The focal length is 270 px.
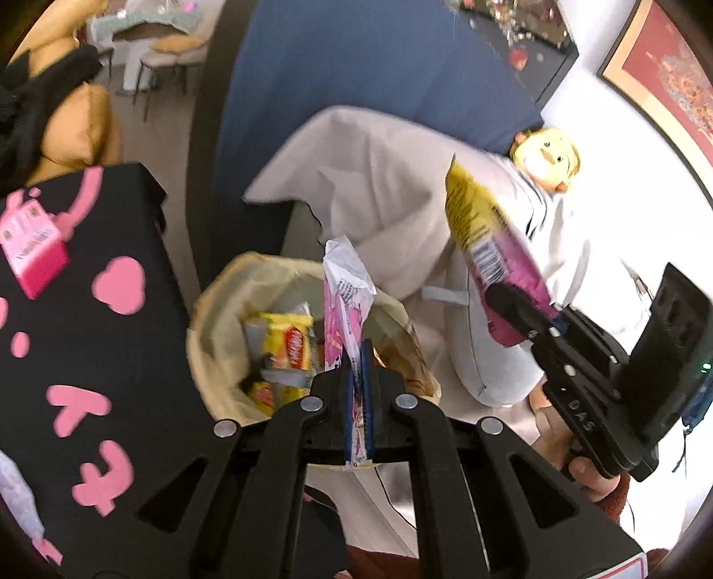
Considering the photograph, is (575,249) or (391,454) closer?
(391,454)

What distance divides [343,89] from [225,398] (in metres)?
0.444

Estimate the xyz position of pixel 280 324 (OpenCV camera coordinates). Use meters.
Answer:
(-0.081, 0.045, 0.295)

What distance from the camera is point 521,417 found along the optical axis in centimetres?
36.7

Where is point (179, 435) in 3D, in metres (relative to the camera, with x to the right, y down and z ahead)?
(-0.142, 0.124, 0.165)

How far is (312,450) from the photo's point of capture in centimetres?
6.2

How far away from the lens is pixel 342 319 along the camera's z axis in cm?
11.5

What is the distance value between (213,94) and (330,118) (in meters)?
0.246

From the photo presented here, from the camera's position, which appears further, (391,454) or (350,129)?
(350,129)

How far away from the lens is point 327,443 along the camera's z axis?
6.4 centimetres

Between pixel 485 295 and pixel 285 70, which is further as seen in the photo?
pixel 285 70

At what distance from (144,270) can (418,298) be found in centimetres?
38.6

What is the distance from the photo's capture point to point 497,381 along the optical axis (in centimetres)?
30.4

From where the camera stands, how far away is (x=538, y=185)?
66.1 centimetres

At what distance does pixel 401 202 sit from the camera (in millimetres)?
303

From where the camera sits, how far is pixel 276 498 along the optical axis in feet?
0.140

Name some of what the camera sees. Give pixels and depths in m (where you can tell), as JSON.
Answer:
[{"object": "pink box", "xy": [31, 249]}, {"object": "open trash bag", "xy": [214, 329], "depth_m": 0.221}]

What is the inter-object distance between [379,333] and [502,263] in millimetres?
202
